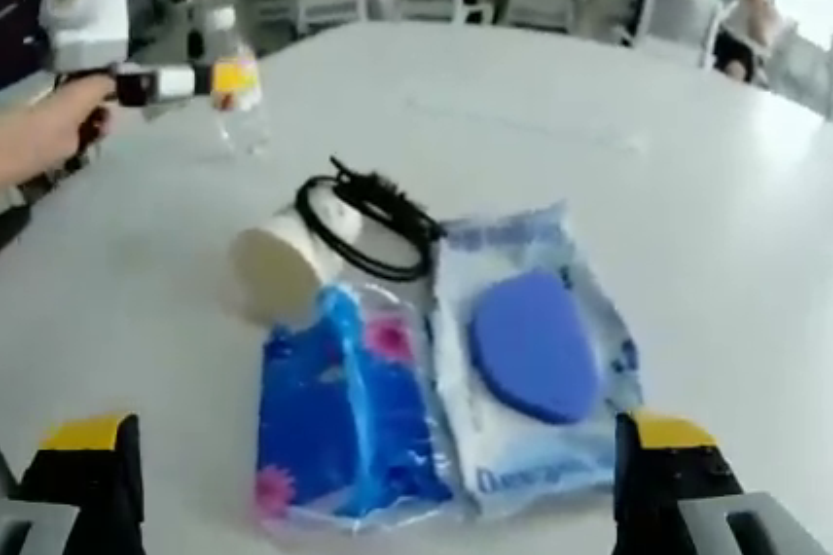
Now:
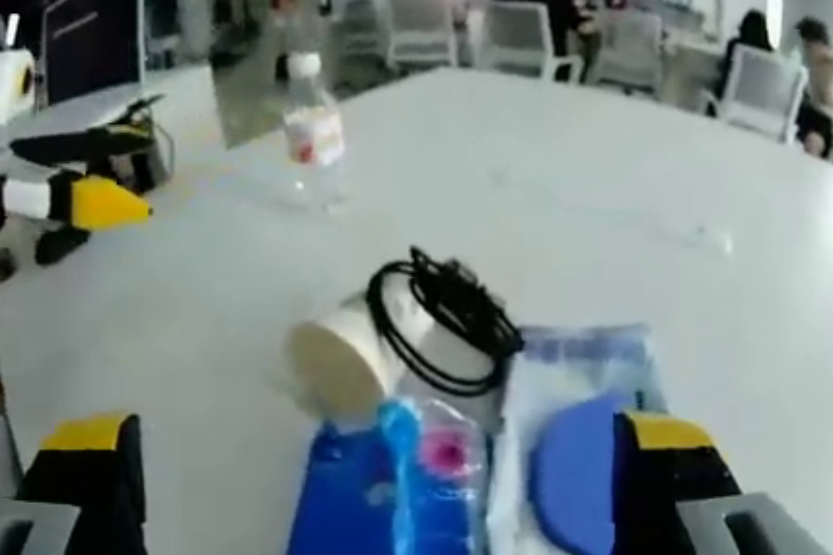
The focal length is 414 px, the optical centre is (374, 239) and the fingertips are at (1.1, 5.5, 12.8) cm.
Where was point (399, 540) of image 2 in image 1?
[358, 414]
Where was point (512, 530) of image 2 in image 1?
[465, 396]
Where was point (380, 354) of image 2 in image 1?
[314, 249]
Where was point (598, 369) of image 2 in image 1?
[520, 251]
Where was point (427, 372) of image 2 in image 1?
[360, 261]
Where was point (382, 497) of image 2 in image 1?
[334, 377]
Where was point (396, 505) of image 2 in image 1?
[348, 383]
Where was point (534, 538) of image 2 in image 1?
[487, 401]
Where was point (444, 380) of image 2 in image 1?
[377, 267]
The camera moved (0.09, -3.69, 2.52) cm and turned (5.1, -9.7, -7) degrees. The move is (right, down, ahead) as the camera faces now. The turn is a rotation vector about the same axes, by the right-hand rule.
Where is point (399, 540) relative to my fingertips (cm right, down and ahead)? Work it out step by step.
Same point in image 1: (358, 414)
Lens distortion: too large to triangulate
Depth by eye: about 14.6 cm
Right of the camera: about 1.1 cm
Down from the camera: about 13.2 cm
Offset = (right, down, depth) - fingertips = (1.1, 13.2, 14.6) - (1.1, 5.5, 12.8) = (0.0, 7.7, 1.8) cm
Is that point where the fingertips would close? no
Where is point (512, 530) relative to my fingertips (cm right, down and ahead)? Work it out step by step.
Same point in image 1: (465, 396)
Lens distortion: too large to triangulate
Depth by eye: about 15.7 cm
Right of the camera: about 6.8 cm
Down from the camera: about 14.2 cm
Offset = (right, down, depth) - fingertips = (6.8, 14.2, 15.7) - (1.1, 5.5, 12.8) = (5.7, 8.7, 2.9) cm
Is that point where the fingertips would close? no
